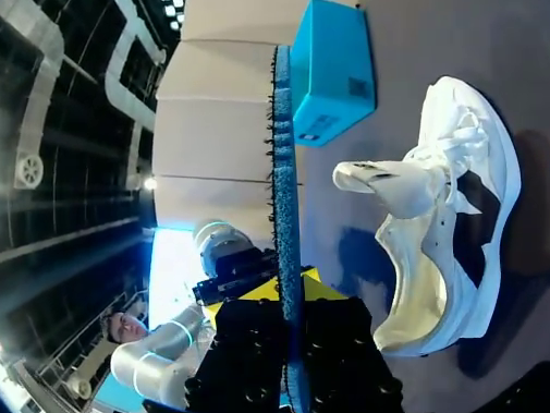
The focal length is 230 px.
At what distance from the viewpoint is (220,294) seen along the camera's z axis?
249 millimetres

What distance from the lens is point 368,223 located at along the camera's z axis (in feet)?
1.395

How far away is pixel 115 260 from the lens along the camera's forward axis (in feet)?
16.065

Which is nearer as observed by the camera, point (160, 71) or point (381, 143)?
point (381, 143)

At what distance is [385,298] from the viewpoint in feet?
1.135

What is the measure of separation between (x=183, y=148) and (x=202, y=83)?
1.929 ft

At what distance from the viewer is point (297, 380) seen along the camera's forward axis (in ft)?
0.264

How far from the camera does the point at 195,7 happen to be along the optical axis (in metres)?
1.538

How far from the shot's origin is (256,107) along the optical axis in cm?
176.3

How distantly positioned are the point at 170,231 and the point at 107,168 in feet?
13.656

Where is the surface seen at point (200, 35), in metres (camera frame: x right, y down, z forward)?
(-0.791, -1.685, 1.747)

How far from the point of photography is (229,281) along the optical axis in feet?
0.861

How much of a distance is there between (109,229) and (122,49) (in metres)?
4.301

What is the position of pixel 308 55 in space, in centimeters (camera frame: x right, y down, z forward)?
(9.7, -47.1, 59.8)

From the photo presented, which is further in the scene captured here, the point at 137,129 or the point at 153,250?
the point at 137,129

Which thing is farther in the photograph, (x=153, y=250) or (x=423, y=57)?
(x=153, y=250)

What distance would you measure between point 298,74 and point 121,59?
5533 mm

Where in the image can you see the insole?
[284, 165]
